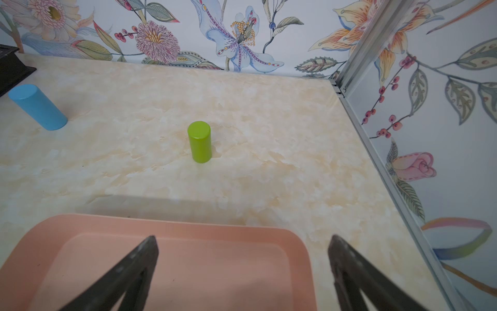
Robot, is the pink tray near 237,268 under 60 mm from your finger tips? Yes or no?

No

